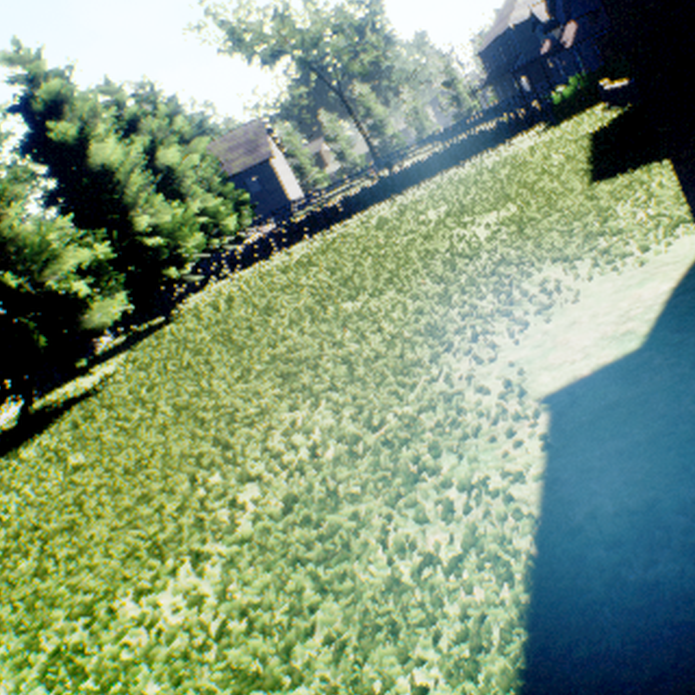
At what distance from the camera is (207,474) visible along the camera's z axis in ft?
31.2

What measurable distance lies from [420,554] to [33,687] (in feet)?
12.0

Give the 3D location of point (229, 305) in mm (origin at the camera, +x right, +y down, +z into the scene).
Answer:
(-3901, -1606, 25128)

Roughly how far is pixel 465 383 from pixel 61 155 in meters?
25.8

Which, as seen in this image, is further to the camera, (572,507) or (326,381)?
(326,381)

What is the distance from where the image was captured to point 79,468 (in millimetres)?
13266

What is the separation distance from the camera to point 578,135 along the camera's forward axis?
2259 centimetres

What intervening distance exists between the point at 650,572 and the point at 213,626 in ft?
11.8

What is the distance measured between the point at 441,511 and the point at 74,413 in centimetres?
1495

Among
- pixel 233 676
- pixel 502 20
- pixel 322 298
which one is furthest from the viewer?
pixel 502 20

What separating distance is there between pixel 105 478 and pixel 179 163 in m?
32.3

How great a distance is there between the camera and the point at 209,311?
26.2m

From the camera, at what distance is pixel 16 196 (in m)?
21.1

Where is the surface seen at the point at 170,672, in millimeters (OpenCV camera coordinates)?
(-1203, 2286, 5831)

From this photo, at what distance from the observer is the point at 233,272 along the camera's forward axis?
34215 mm

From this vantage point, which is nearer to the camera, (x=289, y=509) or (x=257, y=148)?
(x=289, y=509)

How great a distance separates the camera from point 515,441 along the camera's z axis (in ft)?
19.8

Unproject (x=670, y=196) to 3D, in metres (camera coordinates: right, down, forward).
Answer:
(5.10, -2.35, 10.11)

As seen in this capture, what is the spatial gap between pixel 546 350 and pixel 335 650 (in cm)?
392

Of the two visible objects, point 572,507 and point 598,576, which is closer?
point 598,576

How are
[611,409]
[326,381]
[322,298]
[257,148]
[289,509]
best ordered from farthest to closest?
1. [257,148]
2. [322,298]
3. [326,381]
4. [289,509]
5. [611,409]

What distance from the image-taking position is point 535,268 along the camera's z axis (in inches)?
416

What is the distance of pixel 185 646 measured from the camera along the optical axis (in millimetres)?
6043
